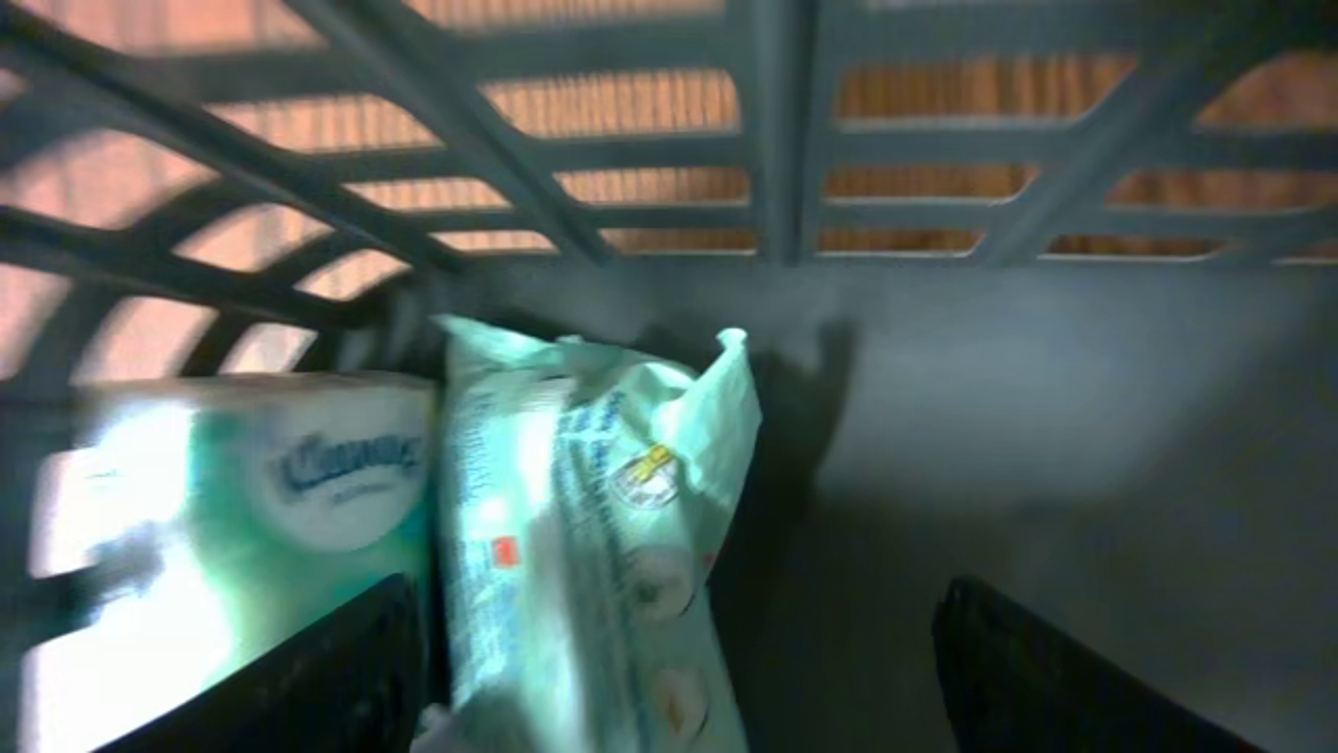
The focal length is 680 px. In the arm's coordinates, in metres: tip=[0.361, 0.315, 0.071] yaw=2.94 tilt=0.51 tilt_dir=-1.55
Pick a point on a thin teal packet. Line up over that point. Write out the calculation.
Thin teal packet: at (596, 448)
Spot straight below the gripper: (670, 606)
Offset right in the image ~ -0.011 m
Offset up in the image ~ 0.023 m
Image right, in the arm's axes = (cos(yaw), sin(yaw)) = (cos(2.94), sin(2.94)) = (-0.980, 0.200)
Image up, in the arm's axes = (-sin(yaw), cos(yaw)) = (-0.200, -0.980)
Move = offset right * image right + offset up * image up = -0.011 * (-0.980, 0.200) + 0.023 * (-0.200, -0.980) = (0.006, -0.025) m
Goal = tip + move = (0.361, 0.315) + (0.006, -0.025) = (0.367, 0.290) m
Distance to move = sqrt(0.006**2 + (-0.025)**2) = 0.026 m
Already lined up (within 0.02 m)? 0.026 >= 0.02, so no
